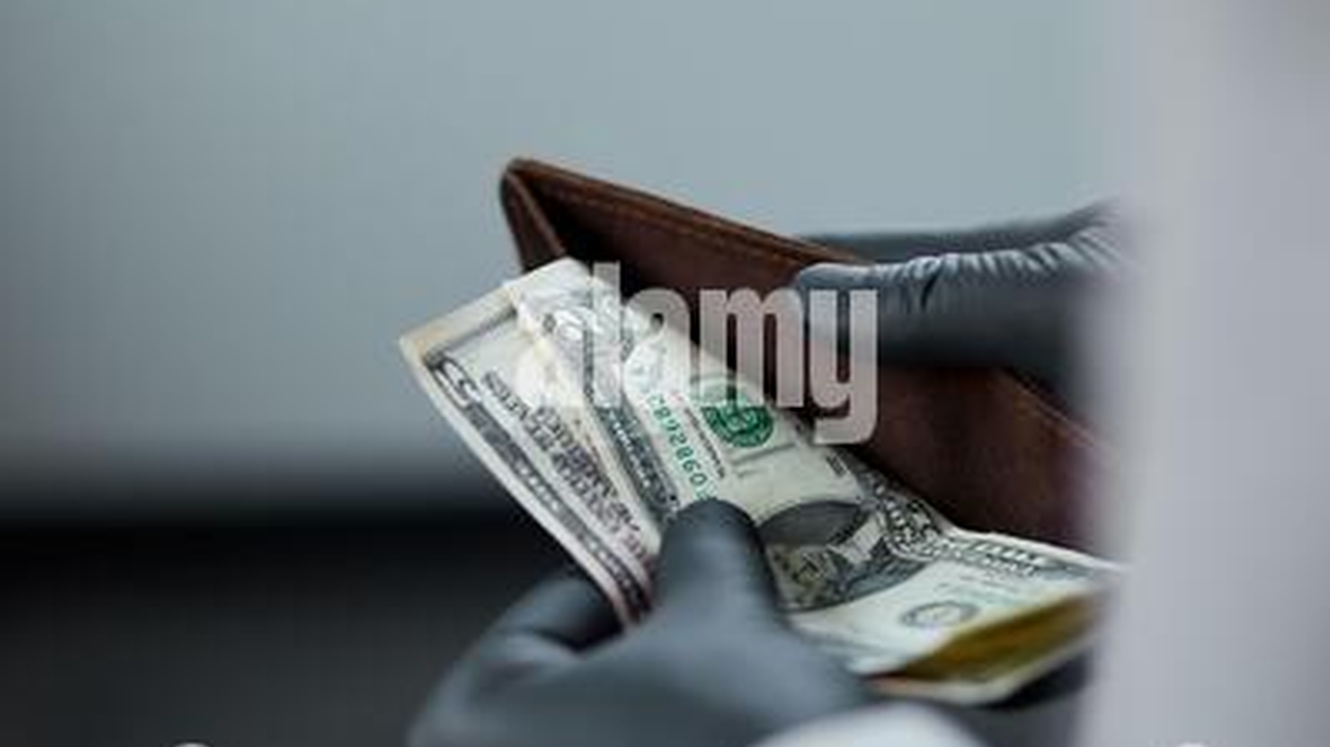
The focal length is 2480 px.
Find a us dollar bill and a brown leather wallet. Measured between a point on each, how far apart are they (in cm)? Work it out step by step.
Us dollar bill: pixel (718, 435), depth: about 52.6 cm
Brown leather wallet: pixel (921, 408), depth: about 52.4 cm
Offset across the image: about 4.3 cm
Depth offset = 52.6 - 52.4 = 0.2 cm
Distance = sqrt(offset across the image^2 + depth offset^2) = sqrt(4.3^2 + 0.2^2) = 4.3 cm
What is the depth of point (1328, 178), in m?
0.350
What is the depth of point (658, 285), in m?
0.549
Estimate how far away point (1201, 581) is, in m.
0.359
